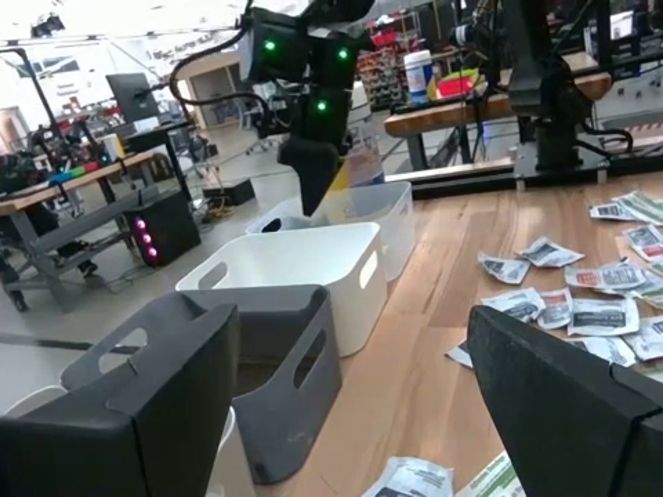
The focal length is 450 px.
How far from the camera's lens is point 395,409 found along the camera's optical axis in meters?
0.340

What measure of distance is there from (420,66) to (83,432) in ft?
6.725

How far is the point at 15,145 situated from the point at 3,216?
577mm

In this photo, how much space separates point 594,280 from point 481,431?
21.3cm

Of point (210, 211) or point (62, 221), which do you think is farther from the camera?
point (210, 211)

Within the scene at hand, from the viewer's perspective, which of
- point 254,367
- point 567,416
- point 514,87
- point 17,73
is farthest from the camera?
point 17,73

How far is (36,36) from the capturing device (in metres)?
4.601

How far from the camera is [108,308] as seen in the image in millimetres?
2943

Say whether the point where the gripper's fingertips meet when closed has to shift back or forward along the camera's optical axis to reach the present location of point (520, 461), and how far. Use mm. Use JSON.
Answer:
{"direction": "back", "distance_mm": 24}

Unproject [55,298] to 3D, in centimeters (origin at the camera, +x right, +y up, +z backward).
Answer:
(-197.8, -36.2, -314.2)

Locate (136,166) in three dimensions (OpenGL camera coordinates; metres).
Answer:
(-1.546, 0.649, -3.496)

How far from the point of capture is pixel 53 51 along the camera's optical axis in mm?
4597

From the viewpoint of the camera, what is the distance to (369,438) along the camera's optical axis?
31.9 centimetres

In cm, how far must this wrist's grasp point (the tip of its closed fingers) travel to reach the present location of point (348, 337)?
30.1

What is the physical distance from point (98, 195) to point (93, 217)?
1.441 ft

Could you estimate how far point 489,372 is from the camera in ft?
0.315

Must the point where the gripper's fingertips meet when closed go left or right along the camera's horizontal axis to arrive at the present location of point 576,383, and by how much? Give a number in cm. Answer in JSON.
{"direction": "right", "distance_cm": 3.0}

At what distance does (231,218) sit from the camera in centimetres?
413.0

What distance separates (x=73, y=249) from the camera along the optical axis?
342.6 centimetres

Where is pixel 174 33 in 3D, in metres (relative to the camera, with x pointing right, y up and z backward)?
(-1.824, 2.496, -5.147)

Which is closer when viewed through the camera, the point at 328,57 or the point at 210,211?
the point at 328,57

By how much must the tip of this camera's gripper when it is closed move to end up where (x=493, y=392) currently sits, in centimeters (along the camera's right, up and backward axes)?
(2.6, -1.1, 1.5)

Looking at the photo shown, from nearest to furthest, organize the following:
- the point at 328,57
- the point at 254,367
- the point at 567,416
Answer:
1. the point at 567,416
2. the point at 254,367
3. the point at 328,57

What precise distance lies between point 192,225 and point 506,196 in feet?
10.691

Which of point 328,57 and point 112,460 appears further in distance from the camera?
point 328,57

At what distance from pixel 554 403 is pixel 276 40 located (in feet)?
1.530

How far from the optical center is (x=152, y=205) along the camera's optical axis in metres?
3.368
